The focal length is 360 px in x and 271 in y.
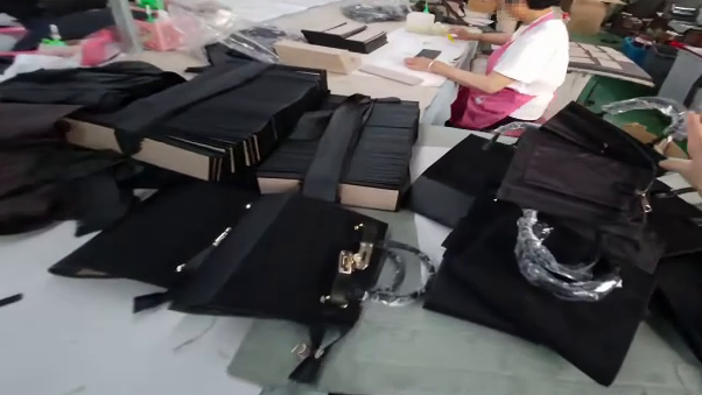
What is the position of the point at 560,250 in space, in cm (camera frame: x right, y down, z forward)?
(30.1, 11.4, 53.7)

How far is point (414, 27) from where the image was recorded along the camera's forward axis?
153.3 centimetres

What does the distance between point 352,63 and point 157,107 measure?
2.254 ft

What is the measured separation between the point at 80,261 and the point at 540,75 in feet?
3.90

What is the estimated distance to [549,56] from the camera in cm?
98.6

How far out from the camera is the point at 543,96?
1167 mm

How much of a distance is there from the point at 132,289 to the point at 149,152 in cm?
24.6

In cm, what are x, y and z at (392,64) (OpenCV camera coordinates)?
(11.5, -61.1, 122.9)

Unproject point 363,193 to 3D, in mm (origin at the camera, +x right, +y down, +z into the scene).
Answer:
(21, -8, 659)

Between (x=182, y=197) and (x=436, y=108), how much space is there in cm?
66.3

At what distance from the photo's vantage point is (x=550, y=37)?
96.0cm

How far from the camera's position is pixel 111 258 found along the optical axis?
683 millimetres

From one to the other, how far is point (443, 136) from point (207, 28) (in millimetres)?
846

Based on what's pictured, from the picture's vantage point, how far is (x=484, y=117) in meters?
1.33

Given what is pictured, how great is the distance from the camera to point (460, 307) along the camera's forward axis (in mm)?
539

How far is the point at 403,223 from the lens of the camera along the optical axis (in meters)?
0.68

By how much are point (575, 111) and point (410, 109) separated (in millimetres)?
402

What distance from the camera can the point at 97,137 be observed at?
2.224 feet
